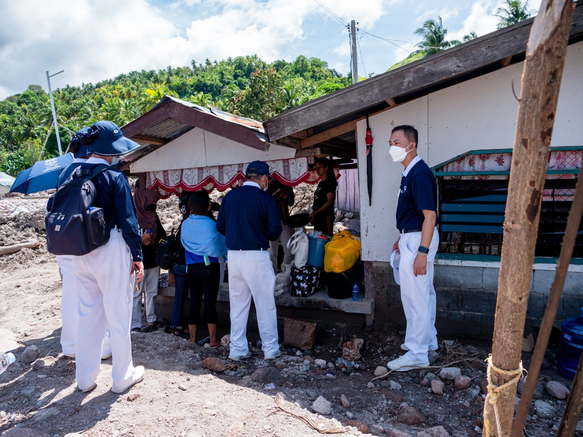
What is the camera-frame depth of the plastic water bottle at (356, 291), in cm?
490.6
